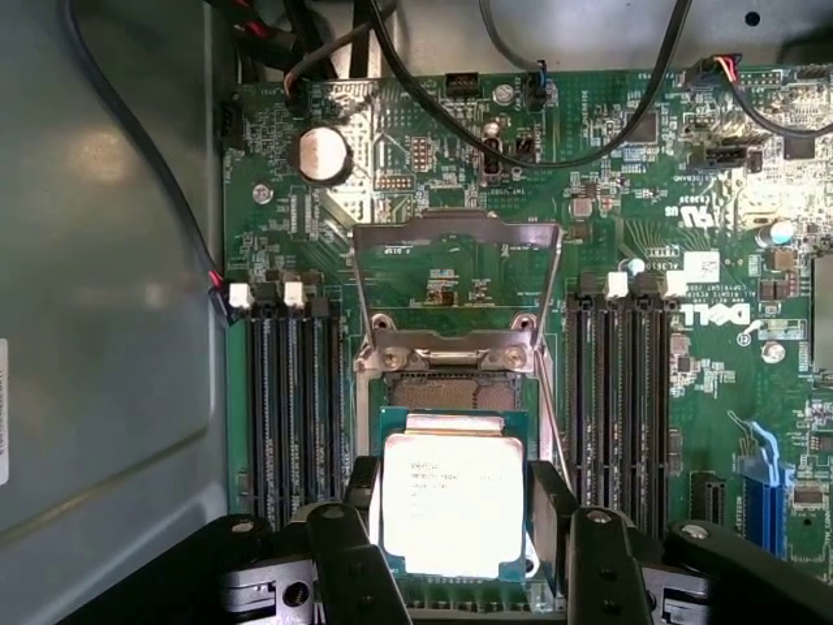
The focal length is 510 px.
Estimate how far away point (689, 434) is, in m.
0.196
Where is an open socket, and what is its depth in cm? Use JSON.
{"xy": [456, 388], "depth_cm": 19.5}
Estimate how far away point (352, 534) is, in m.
0.095
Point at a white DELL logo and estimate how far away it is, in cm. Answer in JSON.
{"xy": [729, 315], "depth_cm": 19.3}
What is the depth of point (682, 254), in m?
0.194
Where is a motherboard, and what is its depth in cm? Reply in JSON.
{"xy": [626, 168], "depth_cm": 19.5}
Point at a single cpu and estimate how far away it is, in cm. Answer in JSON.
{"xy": [453, 501], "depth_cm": 14.1}
